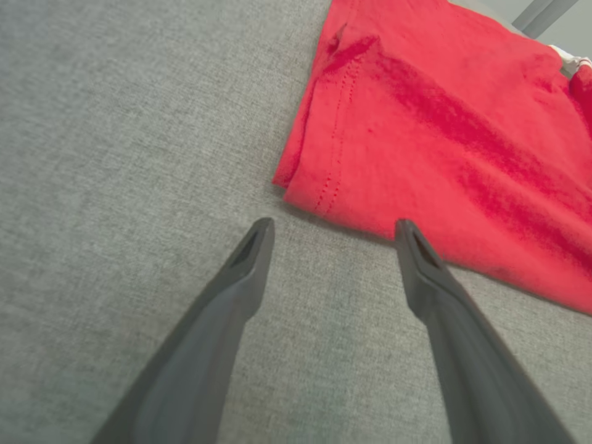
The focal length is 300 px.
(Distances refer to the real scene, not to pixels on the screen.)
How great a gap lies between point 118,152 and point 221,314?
7.4cm

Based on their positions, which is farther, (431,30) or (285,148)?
(431,30)

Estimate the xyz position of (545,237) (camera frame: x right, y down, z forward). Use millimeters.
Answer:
(131, 8, 146)

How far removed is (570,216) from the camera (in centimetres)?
15.2

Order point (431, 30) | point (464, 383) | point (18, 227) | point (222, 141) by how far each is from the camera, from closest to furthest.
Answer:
1. point (464, 383)
2. point (18, 227)
3. point (222, 141)
4. point (431, 30)

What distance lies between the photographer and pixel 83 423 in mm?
90

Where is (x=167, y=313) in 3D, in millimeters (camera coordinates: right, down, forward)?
(-41, 30, 102)

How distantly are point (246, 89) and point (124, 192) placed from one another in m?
0.067

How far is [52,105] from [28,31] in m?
0.036

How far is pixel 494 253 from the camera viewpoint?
0.135 m

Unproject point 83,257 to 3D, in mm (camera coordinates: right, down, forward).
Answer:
(-66, 11, 99)

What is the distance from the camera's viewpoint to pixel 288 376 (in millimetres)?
106

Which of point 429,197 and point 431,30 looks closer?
point 429,197

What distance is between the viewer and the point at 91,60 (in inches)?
4.67

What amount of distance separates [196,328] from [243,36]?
0.136 metres

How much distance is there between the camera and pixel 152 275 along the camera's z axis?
103 mm

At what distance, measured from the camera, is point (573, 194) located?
15.8cm

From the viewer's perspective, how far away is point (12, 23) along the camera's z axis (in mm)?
115

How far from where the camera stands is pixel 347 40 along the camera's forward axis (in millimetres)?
146

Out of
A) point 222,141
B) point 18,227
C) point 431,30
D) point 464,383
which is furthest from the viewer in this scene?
point 431,30

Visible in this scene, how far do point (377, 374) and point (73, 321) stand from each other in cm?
10.4

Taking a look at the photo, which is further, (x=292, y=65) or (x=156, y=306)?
(x=292, y=65)

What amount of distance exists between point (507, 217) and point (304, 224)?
4.18 inches
